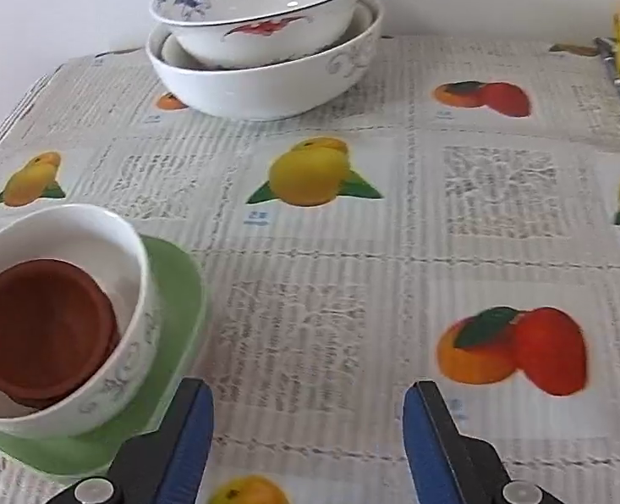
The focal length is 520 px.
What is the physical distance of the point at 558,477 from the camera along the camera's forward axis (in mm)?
208

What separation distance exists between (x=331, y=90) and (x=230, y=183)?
0.333 feet

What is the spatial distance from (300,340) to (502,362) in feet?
0.35

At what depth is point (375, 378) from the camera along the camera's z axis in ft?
0.84

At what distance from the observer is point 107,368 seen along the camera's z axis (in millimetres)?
191

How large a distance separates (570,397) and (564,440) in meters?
0.02

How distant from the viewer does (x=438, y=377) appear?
0.25 meters

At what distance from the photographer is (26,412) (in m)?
0.21

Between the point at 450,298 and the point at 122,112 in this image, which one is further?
the point at 122,112

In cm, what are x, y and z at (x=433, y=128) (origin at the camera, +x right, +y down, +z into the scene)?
(9.2, -9.3, 37.6)

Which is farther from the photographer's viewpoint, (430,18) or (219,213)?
(430,18)

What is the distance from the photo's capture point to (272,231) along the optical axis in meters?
0.33

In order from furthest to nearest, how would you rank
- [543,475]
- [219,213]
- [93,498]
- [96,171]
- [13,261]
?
[96,171] > [219,213] > [13,261] > [543,475] > [93,498]

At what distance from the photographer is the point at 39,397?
0.651 ft

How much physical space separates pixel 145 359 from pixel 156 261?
2.39 inches

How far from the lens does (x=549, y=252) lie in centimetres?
29.4

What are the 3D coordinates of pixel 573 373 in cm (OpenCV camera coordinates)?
(13.7, 6.2, 24.0)

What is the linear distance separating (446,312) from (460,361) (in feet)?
0.10

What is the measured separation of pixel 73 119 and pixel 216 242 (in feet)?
0.83

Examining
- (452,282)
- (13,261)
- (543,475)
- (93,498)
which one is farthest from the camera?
(452,282)

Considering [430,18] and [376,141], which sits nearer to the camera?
[376,141]

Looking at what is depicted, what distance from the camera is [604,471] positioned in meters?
0.20

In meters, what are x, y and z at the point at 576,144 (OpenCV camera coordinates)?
(0.204, -0.083, 0.358)
